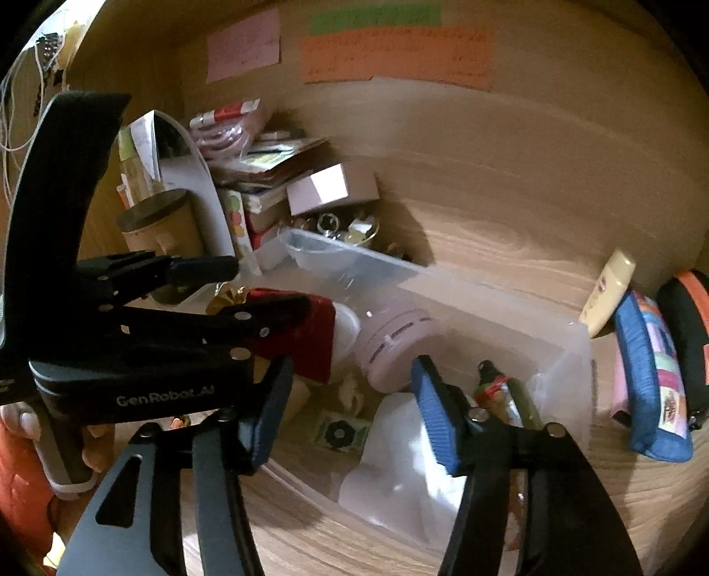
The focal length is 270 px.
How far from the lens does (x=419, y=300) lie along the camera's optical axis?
20.2cm

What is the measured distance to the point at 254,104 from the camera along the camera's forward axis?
0.793 ft

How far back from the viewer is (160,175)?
17.8 centimetres

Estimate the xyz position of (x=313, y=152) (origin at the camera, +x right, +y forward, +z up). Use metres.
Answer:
(-0.041, 0.281, 0.162)

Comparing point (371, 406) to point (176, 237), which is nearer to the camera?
point (371, 406)

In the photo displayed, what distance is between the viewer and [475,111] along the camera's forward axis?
19.3 centimetres

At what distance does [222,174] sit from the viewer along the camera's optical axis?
232 millimetres

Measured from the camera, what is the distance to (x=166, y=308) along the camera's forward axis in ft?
0.878

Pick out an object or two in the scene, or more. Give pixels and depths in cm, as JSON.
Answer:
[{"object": "pale pink jar", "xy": [394, 349], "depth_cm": 15.2}]

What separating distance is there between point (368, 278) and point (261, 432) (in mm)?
164

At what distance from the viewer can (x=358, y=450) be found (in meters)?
0.148

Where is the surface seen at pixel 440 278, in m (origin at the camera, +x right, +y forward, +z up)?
(0.061, 0.177, 0.011)

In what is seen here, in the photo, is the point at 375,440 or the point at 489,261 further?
the point at 489,261

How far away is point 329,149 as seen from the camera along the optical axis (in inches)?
11.29

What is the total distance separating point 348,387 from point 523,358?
13.4cm

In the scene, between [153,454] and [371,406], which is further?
[371,406]

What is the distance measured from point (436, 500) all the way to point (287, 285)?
0.718ft

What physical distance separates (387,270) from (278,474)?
0.504 feet
